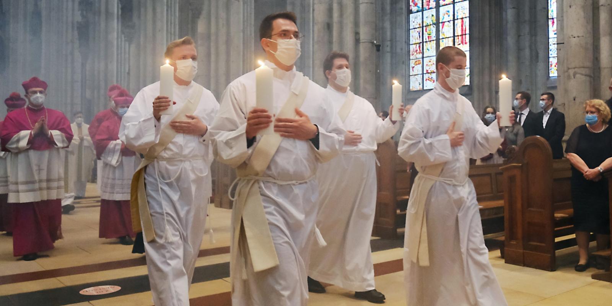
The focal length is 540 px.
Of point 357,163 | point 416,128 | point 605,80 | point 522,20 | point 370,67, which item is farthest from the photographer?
point 522,20

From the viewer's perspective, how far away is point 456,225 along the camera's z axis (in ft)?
12.0

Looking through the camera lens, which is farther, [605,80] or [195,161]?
[605,80]

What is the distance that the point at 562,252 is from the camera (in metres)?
6.69

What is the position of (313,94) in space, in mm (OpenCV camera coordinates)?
(40, -332, 3039)

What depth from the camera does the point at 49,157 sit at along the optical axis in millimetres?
6656

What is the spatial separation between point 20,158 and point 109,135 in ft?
3.90

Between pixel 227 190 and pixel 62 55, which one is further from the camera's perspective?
pixel 62 55

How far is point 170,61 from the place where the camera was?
3.90m

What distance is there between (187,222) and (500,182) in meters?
5.68

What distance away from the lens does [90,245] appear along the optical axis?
23.0 feet

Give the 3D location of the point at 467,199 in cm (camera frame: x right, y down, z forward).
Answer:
(110, 32, 366)

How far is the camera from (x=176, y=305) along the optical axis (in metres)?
3.29

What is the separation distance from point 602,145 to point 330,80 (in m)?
2.99

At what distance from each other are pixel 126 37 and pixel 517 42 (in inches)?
504

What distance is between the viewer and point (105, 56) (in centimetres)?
1434

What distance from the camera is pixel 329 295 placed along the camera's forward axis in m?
4.69

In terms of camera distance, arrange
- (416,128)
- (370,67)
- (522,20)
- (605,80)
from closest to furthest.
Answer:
(416,128) < (605,80) < (370,67) < (522,20)

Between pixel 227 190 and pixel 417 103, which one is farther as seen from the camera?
pixel 227 190

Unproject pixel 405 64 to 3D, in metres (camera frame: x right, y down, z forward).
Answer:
(4.26, -3.82, 23.08)

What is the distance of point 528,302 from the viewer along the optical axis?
4.47 m

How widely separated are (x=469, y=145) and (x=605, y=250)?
2865mm

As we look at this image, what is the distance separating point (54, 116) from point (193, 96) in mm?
3626
